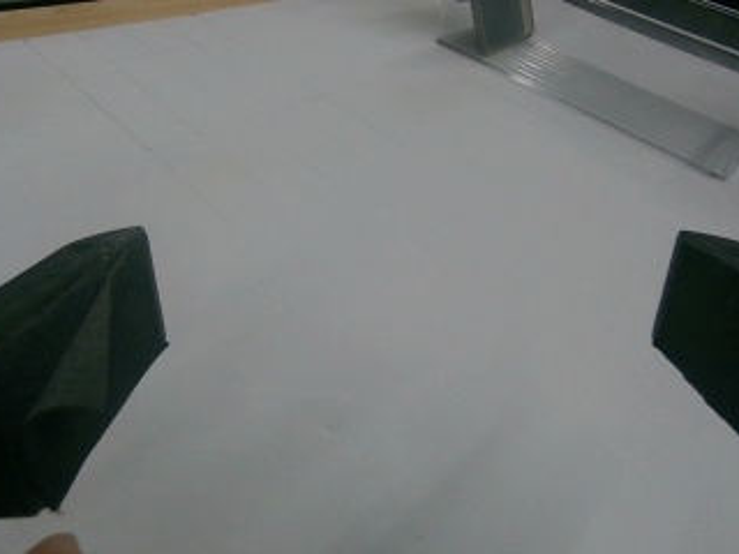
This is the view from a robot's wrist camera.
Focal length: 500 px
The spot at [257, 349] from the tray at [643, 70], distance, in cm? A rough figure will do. 33 centimeters.
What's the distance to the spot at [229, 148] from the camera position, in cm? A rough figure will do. 27 centimeters.
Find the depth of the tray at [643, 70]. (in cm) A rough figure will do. 34 centimeters.
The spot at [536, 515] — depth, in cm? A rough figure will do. 16 centimeters.
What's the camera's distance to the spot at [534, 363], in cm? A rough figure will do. 20 centimeters.
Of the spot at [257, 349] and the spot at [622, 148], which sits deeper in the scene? The spot at [622, 148].
